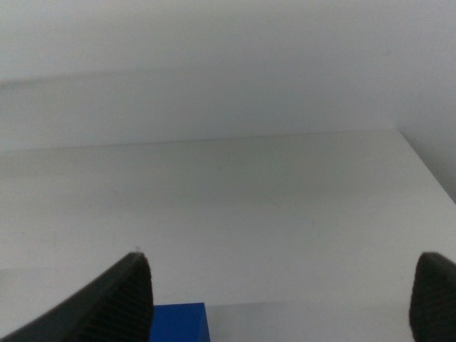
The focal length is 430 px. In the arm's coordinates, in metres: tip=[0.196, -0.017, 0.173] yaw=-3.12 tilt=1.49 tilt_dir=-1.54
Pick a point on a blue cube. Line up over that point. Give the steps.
Blue cube: at (180, 321)
Where the gripper would land: below the picture
Gap right in the picture ≈ -0.064 m
Gap up in the picture ≈ 0.114 m
Picture right, in the arm's axes = (cos(yaw), sin(yaw)) = (cos(-3.12), sin(-3.12)) = (-1.000, -0.022)
Picture up, in the arm's axes = (-sin(yaw), cos(yaw)) = (0.022, -1.000)
Move = gap right × picture right + gap up × picture up = -0.064 × (-1.000, -0.022) + 0.114 × (0.022, -1.000) = (0.067, -0.113) m
Goal = tip + move = (0.196, -0.017) + (0.067, -0.113) = (0.263, -0.130) m
Distance to move = √(0.067² + (-0.113)²) = 0.131 m
Already lined up (within 0.02 m)? 0.131 ≥ 0.02, so no
